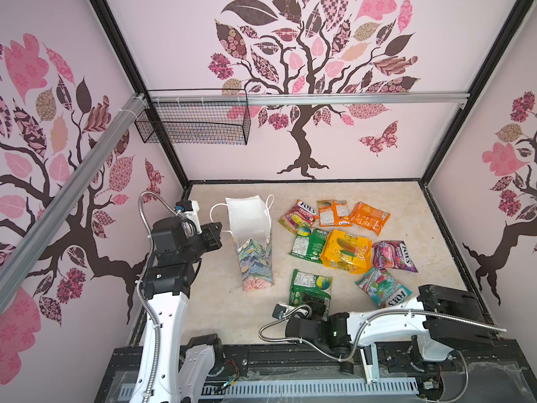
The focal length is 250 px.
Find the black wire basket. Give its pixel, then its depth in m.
(216, 121), 0.810 m
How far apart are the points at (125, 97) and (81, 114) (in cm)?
22.1
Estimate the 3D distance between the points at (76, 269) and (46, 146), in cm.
30.7
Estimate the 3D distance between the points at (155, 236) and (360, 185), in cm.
94.4
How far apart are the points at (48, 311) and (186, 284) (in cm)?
36.1
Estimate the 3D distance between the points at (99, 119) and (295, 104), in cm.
63.3
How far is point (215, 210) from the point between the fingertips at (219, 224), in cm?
5.6
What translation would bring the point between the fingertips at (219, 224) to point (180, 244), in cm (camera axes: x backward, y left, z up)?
19.4, 2.5, -2.8
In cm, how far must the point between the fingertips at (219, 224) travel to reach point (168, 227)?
22.0
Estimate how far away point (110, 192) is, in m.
0.77
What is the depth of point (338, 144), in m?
1.14
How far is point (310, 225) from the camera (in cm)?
104.5
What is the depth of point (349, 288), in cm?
89.8
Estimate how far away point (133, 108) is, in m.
0.82
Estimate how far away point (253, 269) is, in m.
0.82
